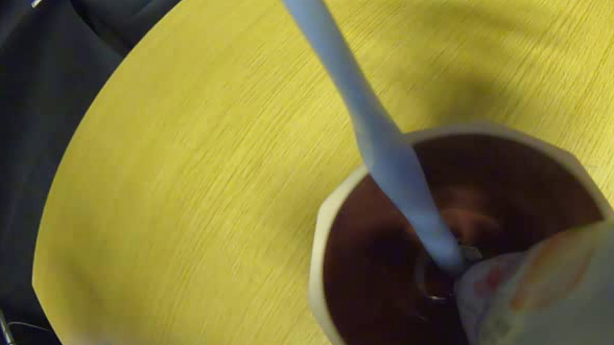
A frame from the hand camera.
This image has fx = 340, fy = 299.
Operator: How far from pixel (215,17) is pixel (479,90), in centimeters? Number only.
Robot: 30.1
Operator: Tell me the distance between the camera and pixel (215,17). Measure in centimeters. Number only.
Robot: 33.6
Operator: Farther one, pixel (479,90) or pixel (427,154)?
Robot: pixel (479,90)
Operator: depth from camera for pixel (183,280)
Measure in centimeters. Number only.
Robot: 23.8
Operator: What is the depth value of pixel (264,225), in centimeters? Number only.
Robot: 21.7
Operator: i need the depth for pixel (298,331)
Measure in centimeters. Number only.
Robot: 18.6
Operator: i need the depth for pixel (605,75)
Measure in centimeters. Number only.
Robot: 15.0
